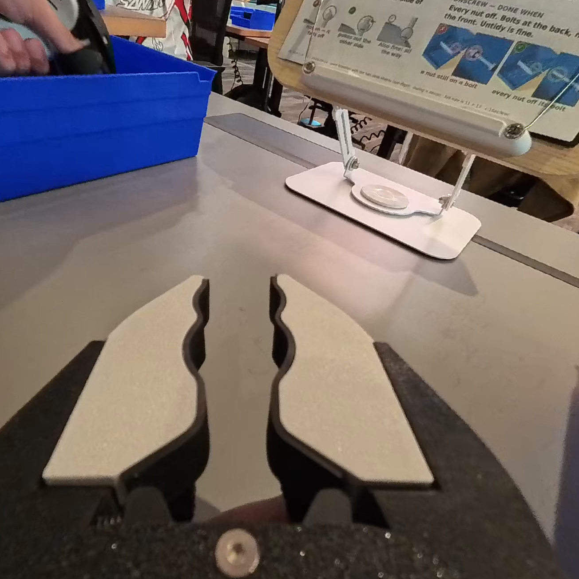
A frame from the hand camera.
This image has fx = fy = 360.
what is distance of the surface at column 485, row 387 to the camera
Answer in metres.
0.271 metres.
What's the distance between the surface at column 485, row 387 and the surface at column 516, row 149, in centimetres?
18.9 centimetres or so.
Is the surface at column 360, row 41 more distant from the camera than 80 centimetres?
no
